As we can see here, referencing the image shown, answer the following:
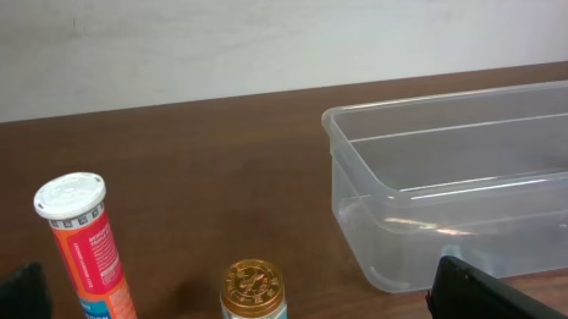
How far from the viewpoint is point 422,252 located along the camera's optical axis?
0.963 ft

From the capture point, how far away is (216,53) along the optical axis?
0.58 metres

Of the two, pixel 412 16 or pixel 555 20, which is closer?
pixel 412 16

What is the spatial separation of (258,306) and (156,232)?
6.31 inches

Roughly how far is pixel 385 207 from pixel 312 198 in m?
0.14

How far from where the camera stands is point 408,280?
12.15 inches

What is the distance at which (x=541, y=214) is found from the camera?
0.967ft

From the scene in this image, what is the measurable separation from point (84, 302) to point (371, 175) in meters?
0.19

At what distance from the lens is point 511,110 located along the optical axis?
0.40 meters

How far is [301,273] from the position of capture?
1.063ft

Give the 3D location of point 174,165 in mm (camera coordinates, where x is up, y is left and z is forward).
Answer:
(-7, 130, 458)

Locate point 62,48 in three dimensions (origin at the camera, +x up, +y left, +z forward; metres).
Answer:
(0.158, 0.315, 0.529)

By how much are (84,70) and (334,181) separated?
414mm

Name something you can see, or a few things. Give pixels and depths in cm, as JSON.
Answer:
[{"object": "orange tube", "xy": [92, 268], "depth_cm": 20.2}, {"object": "container", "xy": [487, 183], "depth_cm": 26.8}]

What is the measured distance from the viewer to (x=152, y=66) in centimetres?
57.1

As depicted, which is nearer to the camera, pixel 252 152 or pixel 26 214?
pixel 26 214

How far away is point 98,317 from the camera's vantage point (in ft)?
0.73

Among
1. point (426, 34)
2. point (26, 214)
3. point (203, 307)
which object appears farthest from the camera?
point (426, 34)
